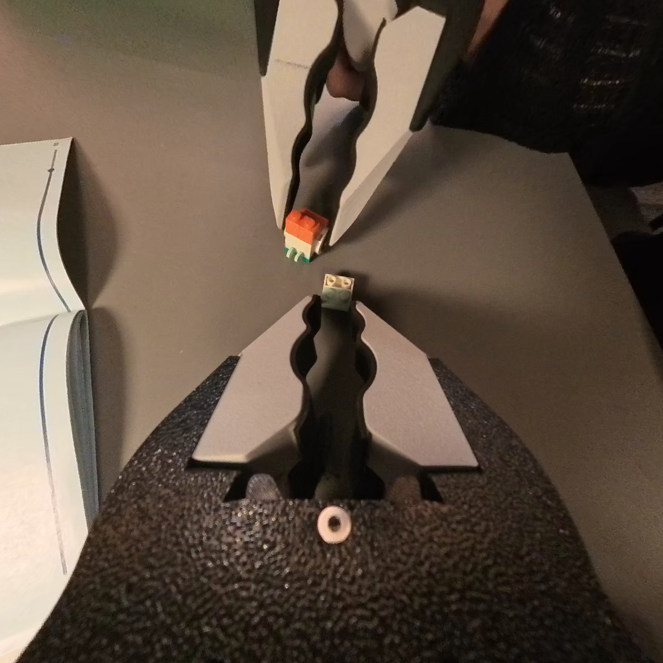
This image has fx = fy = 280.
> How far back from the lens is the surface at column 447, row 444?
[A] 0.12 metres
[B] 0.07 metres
[B] 0.07 metres
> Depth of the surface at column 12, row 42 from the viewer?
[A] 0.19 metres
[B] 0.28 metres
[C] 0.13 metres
[A] 0.19 metres
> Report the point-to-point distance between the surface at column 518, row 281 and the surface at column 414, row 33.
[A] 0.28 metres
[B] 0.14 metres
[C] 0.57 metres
[B] 0.14 metres
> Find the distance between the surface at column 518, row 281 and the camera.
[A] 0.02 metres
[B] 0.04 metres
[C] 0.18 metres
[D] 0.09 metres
[C] 0.18 metres
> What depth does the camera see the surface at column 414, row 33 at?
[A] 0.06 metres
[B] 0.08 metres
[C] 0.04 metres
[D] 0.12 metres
[D] 0.12 metres
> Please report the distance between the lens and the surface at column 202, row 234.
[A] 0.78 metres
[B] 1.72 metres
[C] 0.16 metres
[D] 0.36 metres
[C] 0.16 metres
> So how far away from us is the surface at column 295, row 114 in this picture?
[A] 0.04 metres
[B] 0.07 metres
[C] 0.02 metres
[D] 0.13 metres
[D] 0.13 metres
